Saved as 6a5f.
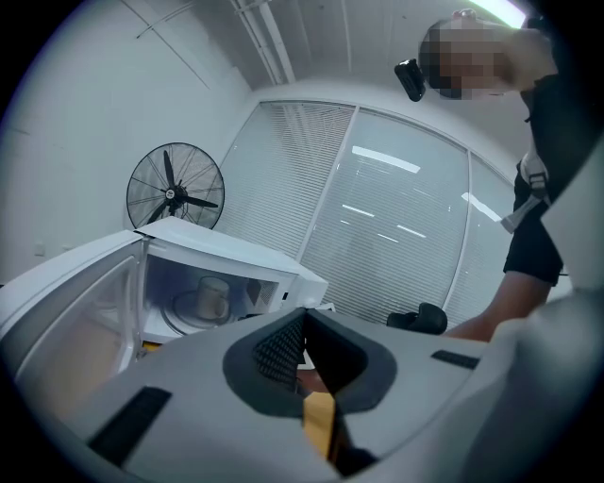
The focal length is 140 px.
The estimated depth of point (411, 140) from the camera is 85 centimeters.
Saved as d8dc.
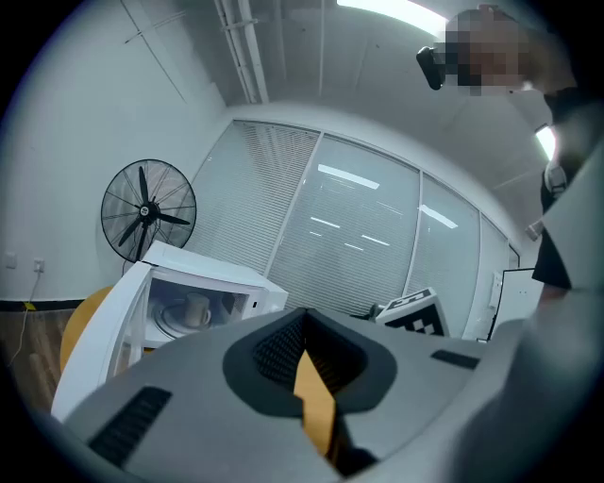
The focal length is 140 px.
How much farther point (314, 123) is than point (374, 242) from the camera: 23 centimeters.
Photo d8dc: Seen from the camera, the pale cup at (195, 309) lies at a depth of 35 centimeters.
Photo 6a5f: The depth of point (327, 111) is 104 centimeters.
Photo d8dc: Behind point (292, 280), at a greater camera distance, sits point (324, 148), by 21 centimeters.
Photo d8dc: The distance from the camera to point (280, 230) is 107 centimeters.
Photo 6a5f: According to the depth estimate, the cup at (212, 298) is 31 centimeters from the camera.
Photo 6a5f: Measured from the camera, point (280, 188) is 104 centimeters away.
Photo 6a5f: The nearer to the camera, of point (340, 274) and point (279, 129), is point (340, 274).
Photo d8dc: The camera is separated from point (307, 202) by 112 centimeters.
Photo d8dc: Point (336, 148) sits 122 centimeters from the camera.
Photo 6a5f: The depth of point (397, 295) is 78 centimeters.
